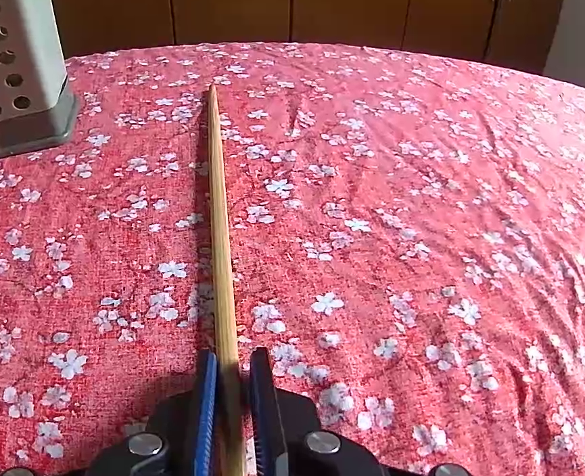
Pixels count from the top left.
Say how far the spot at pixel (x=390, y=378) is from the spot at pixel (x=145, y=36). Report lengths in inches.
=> 53.5 in
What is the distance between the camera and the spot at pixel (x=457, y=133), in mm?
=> 248 mm
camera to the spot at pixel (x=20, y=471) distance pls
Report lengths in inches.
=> 2.3 in
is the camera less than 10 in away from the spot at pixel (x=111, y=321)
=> yes
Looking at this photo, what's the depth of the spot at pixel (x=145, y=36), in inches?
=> 46.6 in
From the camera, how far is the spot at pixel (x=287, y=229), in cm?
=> 17.4 cm
